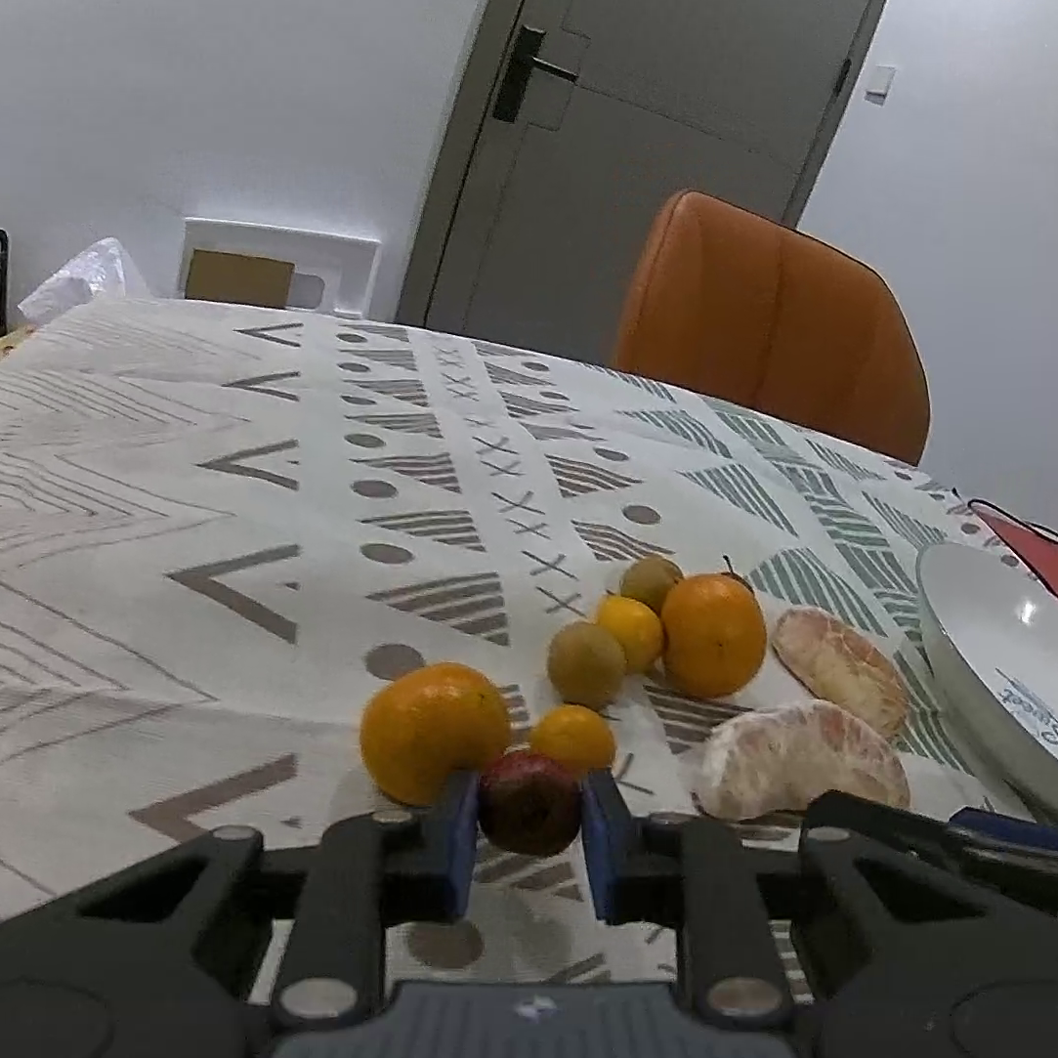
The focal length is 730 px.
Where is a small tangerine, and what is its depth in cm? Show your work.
Pixel: (572, 738)
Endpoints: (540, 719), (614, 760)
Span in the image = √((614 − 540)² + (760 − 719)²) = 85 px
Physical span ≈ 2.4 cm
Distance from the camera = focal length × physical span ÷ span in the image = 730 × 2.4 ÷ 85 = 20.6 cm
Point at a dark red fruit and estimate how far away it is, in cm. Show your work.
Pixel: (528, 804)
Endpoints: (530, 748), (530, 856)
Span in the image = 856 − 748 = 108 px
Physical span ≈ 2.1 cm
Distance from the camera = focal length × physical span ÷ span in the image = 730 × 2.1 ÷ 108 = 14.2 cm
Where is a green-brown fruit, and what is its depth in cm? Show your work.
Pixel: (585, 666)
Endpoints: (548, 655), (625, 674)
Span in the image = √((625 − 548)² + (674 − 655)²) = 79 px
Physical span ≈ 2.5 cm
Distance from the camera = focal length × physical span ÷ span in the image = 730 × 2.5 ÷ 79 = 23.1 cm
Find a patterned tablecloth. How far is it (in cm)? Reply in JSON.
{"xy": [55, 587], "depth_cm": 19.4}
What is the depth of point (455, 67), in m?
1.236
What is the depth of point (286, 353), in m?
0.383
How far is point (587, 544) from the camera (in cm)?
30.5
